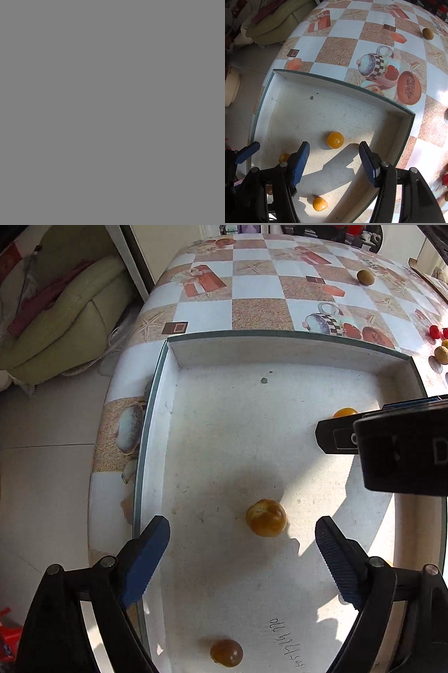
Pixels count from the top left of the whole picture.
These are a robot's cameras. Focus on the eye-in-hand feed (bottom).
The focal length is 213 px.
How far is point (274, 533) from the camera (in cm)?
11.6
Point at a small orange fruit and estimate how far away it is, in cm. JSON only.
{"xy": [266, 518], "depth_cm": 11.5}
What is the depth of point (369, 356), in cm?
14.0
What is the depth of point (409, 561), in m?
0.12
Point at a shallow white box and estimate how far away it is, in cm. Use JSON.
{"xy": [274, 346], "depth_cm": 14.6}
